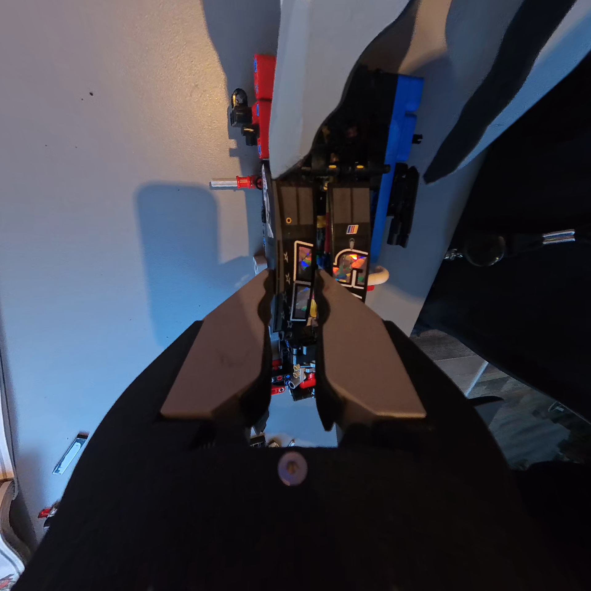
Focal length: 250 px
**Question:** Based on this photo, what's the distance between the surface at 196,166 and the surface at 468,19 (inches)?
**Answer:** 5.8 in

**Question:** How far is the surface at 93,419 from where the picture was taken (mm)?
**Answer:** 213 mm

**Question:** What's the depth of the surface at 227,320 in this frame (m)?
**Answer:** 0.094 m

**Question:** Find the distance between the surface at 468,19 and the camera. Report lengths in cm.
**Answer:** 10.2 cm

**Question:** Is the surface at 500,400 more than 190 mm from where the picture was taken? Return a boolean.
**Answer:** True

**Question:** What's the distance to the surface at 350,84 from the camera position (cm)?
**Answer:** 12.4 cm

